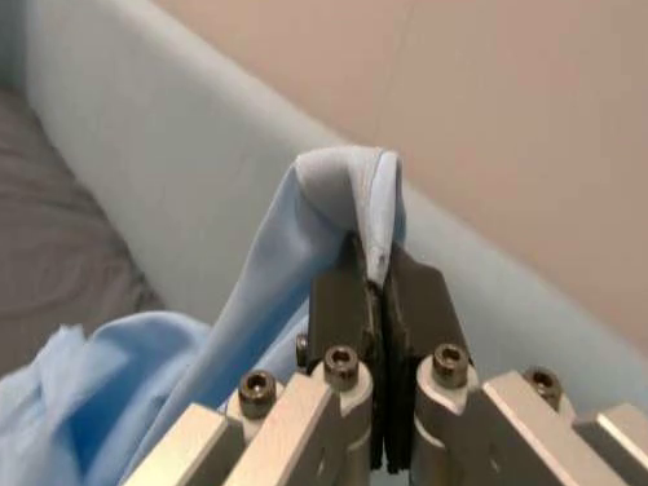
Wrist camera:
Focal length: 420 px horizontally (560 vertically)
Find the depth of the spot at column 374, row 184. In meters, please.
0.128 m
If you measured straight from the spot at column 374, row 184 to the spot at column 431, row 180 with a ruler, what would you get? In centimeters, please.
54.8 cm
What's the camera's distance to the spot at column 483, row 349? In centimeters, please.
49.7 cm
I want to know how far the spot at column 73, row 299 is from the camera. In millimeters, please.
746 mm
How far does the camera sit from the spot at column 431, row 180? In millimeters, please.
652 mm
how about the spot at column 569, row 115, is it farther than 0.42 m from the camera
Yes
